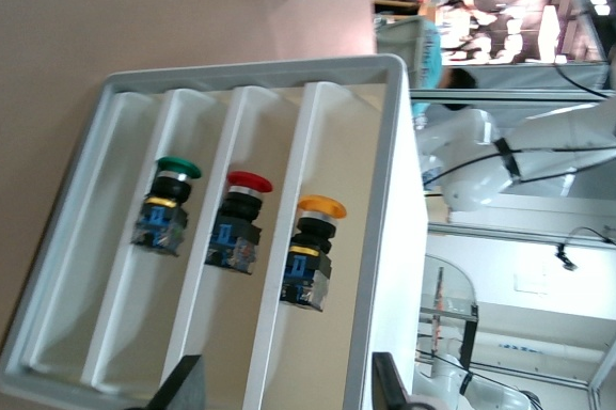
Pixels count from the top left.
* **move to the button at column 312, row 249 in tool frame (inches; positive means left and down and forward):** -0.3, -1.1, +4.8
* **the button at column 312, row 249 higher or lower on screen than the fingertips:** higher
